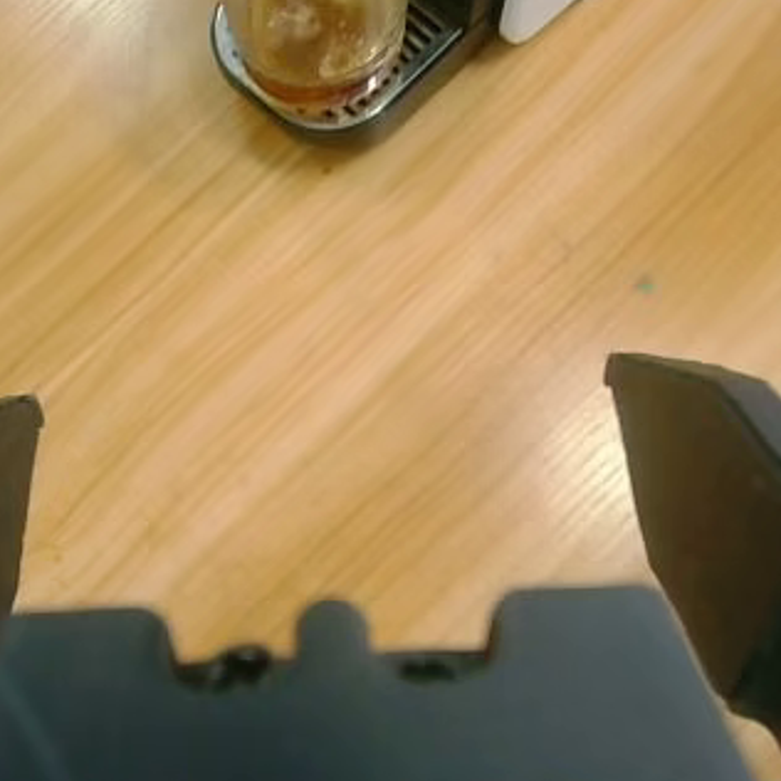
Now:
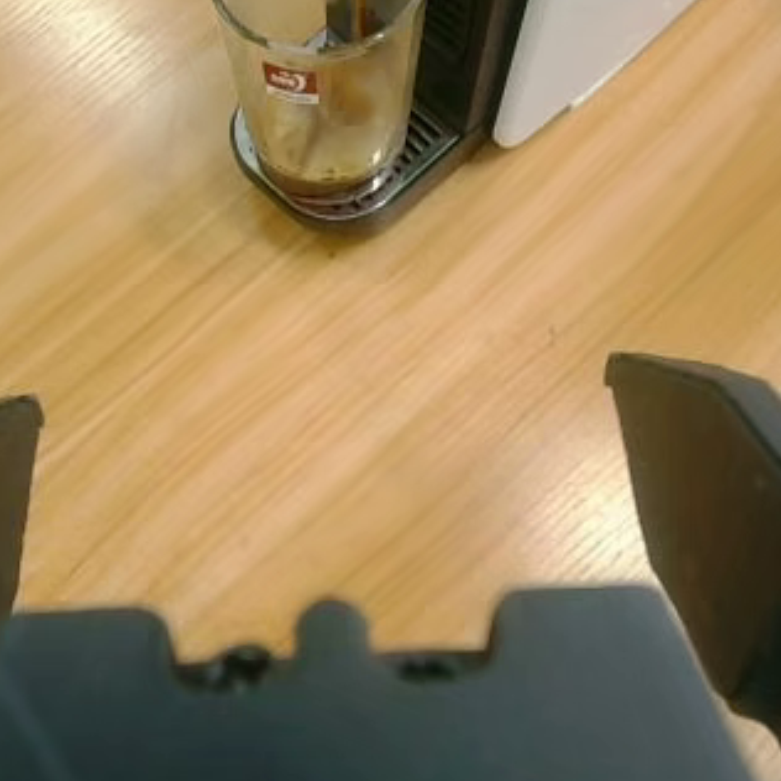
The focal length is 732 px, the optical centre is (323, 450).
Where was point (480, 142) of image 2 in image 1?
[486, 37]
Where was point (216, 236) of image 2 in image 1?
[201, 153]
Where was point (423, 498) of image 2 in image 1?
[431, 428]
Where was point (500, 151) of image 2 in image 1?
[507, 48]
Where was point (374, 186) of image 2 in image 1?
[369, 88]
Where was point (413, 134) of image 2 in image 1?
[412, 30]
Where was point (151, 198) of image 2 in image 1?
[130, 115]
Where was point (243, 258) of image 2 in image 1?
[231, 176]
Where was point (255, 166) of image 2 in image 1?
[240, 72]
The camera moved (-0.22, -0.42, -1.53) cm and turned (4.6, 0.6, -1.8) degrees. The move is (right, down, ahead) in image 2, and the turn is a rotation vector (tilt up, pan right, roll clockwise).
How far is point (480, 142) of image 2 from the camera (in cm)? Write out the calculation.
Same point in image 1: (486, 37)
Lens distortion: small
With the camera's turn undone = (486, 37) rotated by (-4.6, -0.6, 1.8) degrees = (483, 117)
Disparity in y = 117 - 142 = -25 px
Pixels from centre = 117 - 450 = -333 px
Depth = (focal length × move down - pixels from centre × move ahead) / disparity = (732 × (-0.42) - (-333) × (-1.53)) / (-25) = (-307.44 - 509.49) / (-25) = -816.93 / (-25) = 32.7 cm
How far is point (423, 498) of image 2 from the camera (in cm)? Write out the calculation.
Same point in image 1: (431, 428)
Lens distortion: small
With the camera's turn undone = (431, 428) rotated by (-4.6, -0.6, 1.8) degrees = (423, 490)
Disparity in y = 490 - 498 = -8 px, too small to triangulate
Depth ≈ 29.5 cm
